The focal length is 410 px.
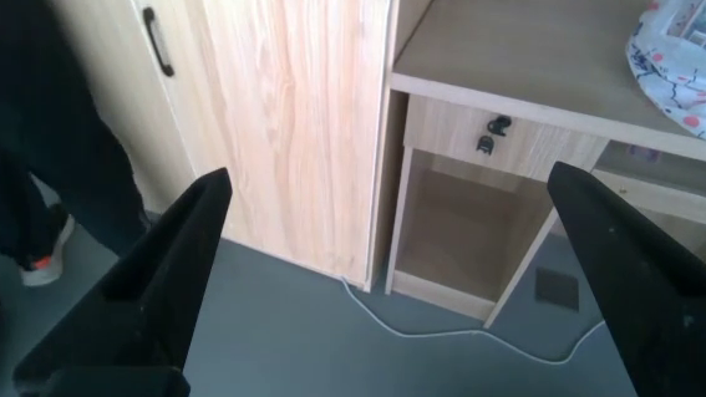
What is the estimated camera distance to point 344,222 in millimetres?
885

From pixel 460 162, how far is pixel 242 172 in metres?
0.595

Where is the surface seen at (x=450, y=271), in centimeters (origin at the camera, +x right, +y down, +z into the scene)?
(23.9, 18.3, 102.0)

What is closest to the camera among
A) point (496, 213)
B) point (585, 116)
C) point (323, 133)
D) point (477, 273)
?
point (585, 116)

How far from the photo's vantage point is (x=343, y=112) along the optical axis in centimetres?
67.7

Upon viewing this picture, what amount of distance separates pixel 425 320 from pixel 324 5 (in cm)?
79.9

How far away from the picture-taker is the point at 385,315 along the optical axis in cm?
106.5

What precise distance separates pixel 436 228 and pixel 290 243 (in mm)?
385

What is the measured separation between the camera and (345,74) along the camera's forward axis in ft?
2.046

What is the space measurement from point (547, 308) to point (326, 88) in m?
0.844

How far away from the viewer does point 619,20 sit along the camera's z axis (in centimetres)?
71.1

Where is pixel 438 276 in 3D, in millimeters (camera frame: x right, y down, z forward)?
(210, 194, 1012)

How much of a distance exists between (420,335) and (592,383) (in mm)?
415

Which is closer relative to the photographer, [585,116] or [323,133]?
[585,116]

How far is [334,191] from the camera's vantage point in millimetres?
822

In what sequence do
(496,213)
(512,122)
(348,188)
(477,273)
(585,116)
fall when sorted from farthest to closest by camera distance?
(496,213) > (477,273) > (348,188) > (512,122) > (585,116)

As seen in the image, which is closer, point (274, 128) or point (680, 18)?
point (680, 18)

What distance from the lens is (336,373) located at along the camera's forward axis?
975 mm

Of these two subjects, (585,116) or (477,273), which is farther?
(477,273)

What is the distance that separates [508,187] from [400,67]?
67.1cm

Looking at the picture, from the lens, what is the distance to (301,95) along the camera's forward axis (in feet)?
2.227

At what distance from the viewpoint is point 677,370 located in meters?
0.078

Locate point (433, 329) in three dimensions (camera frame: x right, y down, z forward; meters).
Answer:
(0.205, 0.334, 1.048)
